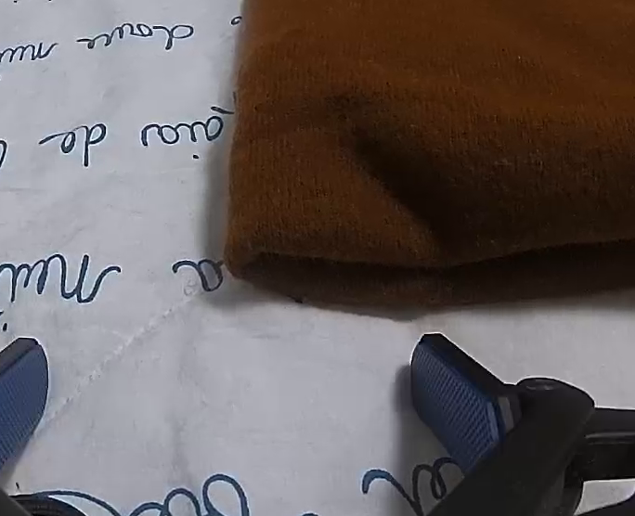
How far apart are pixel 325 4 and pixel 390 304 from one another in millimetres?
98

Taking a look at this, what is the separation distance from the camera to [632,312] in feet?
0.54

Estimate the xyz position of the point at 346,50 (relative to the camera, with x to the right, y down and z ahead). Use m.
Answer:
(0.008, -0.054, 0.178)

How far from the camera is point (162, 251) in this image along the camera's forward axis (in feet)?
0.58

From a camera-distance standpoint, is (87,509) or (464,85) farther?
(464,85)

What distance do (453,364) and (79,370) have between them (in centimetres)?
8.3

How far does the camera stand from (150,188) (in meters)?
0.20

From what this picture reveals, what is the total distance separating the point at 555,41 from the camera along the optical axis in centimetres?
18.6

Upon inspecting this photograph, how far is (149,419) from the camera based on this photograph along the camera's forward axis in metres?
0.14

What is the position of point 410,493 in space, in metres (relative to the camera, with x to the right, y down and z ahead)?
(0.019, 0.047, 0.133)

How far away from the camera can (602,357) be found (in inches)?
6.15

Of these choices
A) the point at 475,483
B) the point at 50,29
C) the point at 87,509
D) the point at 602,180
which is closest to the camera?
the point at 475,483

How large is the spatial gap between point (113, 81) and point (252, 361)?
13.3cm

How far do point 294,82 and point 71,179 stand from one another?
0.249ft

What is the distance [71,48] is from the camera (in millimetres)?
253

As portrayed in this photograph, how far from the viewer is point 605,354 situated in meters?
0.16

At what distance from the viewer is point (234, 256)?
0.16 meters

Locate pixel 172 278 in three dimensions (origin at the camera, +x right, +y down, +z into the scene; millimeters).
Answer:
(-36, 5, 171)

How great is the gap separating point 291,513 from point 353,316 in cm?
5.2

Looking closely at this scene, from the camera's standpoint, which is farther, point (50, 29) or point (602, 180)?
point (50, 29)

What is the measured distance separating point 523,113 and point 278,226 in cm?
6.3

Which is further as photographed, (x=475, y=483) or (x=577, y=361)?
(x=577, y=361)

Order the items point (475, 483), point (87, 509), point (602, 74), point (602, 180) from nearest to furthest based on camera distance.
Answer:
point (475, 483) < point (87, 509) < point (602, 180) < point (602, 74)
